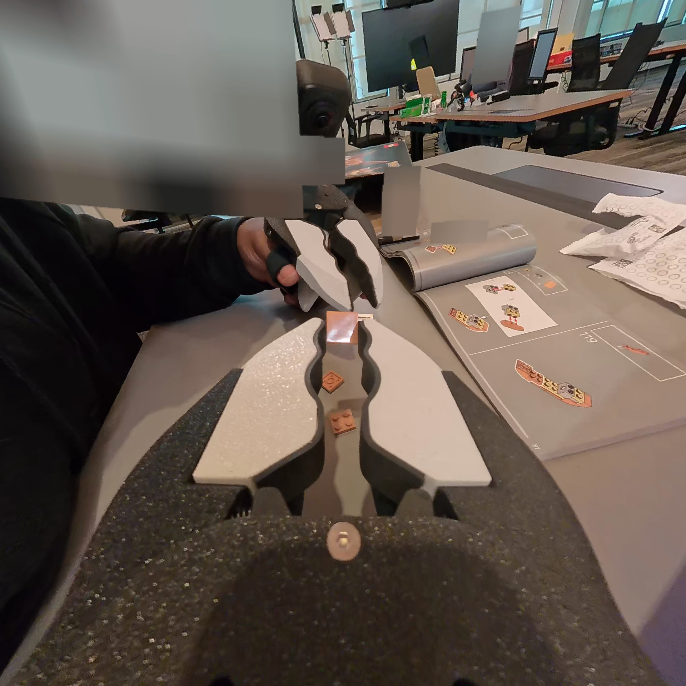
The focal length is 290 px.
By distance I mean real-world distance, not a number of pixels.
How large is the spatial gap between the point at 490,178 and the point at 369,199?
237 mm

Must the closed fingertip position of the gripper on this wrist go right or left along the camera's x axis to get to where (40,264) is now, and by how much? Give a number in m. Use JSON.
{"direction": "left", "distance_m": 0.251}

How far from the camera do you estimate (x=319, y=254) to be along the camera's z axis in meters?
0.22

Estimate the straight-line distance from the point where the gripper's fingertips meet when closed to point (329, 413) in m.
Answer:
0.10

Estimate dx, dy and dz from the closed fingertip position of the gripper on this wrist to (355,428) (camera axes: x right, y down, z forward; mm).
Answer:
(9, 69, 56)

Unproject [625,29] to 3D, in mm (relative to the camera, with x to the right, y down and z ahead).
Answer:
(4803, -5319, 4888)

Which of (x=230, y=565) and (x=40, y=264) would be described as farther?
(x=40, y=264)

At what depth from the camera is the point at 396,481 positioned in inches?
2.73

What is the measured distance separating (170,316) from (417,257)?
29.7 cm

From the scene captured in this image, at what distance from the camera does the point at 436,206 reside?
0.49 m

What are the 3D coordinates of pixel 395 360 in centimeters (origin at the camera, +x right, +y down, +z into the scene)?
(1.8, 0.6, 9.9)

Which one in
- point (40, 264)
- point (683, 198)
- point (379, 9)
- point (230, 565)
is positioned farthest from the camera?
point (379, 9)

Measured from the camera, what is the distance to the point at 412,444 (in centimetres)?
7.1

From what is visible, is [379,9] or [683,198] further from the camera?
[379,9]

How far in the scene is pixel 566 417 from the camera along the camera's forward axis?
0.18 meters

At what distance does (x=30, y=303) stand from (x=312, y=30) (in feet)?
20.37

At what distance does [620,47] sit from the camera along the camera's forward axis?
11.283ft

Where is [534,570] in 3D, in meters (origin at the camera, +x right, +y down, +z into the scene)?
(0.031, 0.037, 0.047)

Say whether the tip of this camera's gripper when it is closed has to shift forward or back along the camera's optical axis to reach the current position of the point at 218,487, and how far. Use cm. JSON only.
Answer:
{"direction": "back", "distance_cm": 8.2}

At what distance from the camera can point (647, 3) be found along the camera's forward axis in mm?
4610

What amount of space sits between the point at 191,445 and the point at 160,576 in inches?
1.12

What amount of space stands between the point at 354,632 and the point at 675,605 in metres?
0.16

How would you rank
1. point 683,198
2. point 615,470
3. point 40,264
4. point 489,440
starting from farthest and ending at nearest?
1. point 683,198
2. point 40,264
3. point 615,470
4. point 489,440

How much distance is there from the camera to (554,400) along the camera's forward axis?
0.19 meters

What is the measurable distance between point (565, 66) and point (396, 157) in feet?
17.54

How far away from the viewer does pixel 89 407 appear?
0.24 meters
